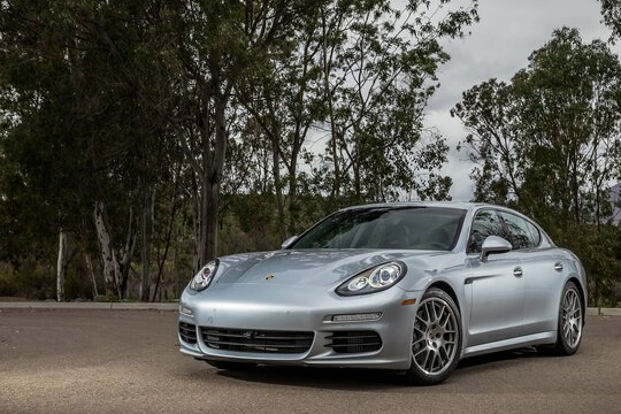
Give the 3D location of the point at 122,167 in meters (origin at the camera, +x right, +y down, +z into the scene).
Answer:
(-6.37, -1.35, 32.20)

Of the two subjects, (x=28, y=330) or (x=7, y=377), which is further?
(x=28, y=330)

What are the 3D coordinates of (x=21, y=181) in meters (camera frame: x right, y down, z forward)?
(-11.02, -0.99, 36.20)

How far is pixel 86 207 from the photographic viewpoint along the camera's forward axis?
3403cm

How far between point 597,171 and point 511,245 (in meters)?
38.7

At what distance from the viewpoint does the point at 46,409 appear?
20.4 ft

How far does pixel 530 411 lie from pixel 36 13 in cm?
1768

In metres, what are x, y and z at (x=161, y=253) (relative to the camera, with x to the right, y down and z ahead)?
(-9.24, 2.89, 58.95)

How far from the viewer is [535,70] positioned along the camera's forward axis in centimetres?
4563

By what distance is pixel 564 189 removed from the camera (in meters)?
44.1

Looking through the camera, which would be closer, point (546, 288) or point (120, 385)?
point (120, 385)

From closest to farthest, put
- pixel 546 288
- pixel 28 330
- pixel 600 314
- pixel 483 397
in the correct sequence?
pixel 483 397 < pixel 546 288 < pixel 28 330 < pixel 600 314

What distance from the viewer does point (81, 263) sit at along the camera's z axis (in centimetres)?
5842

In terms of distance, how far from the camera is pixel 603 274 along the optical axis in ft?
124

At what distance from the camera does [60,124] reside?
28991 mm

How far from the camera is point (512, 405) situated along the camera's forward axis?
653 centimetres

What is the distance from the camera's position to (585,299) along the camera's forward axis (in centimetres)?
1009

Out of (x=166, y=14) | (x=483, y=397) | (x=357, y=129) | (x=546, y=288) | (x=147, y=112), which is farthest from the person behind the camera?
(x=357, y=129)

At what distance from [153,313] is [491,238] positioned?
9922 millimetres

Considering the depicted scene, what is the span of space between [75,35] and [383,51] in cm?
1280

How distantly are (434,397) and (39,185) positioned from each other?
26.6m

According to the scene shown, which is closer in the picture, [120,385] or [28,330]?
[120,385]

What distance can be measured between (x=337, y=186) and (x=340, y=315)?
2578 centimetres
